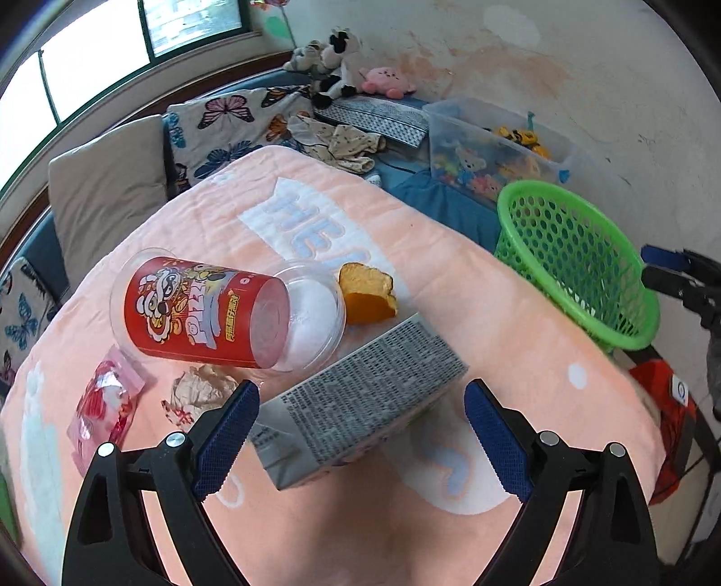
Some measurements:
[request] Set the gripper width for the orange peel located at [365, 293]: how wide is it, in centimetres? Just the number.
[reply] 3.9
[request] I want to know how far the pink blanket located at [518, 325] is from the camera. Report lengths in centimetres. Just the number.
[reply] 20.0
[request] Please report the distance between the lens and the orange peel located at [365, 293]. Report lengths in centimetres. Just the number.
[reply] 19.8
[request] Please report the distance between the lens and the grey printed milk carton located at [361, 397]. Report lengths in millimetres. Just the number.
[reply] 120
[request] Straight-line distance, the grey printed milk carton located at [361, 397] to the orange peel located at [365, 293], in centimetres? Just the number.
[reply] 9.3
